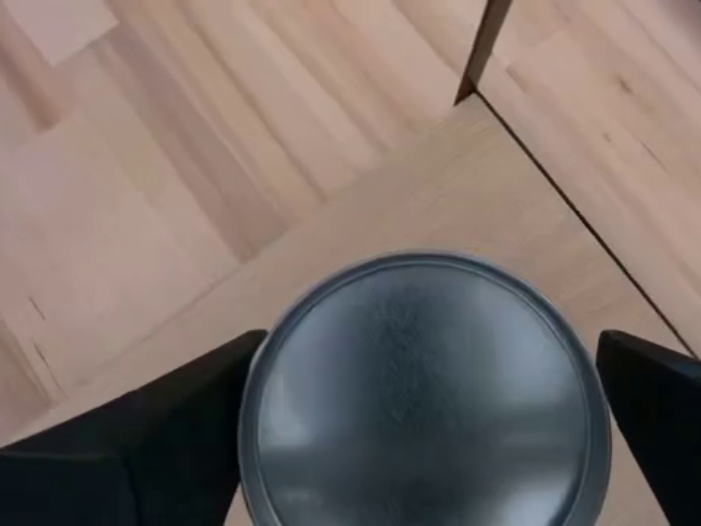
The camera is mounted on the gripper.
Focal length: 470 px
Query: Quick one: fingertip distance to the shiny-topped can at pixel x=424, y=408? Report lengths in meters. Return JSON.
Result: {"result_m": 0.025}
